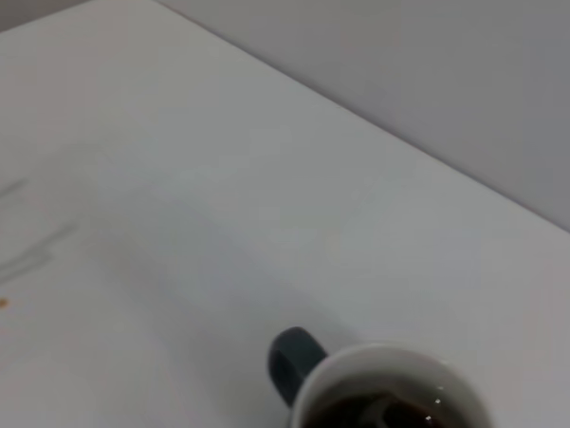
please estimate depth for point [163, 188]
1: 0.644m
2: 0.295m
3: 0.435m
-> 3
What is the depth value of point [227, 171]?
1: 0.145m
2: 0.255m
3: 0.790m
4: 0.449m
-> 4
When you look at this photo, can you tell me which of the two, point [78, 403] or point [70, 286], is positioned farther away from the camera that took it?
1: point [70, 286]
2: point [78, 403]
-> 1
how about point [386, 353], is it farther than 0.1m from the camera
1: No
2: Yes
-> 2
